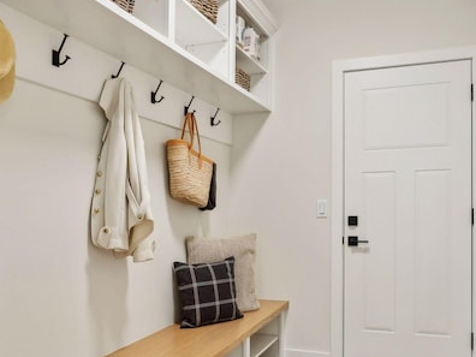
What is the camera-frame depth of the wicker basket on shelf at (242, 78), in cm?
312.3
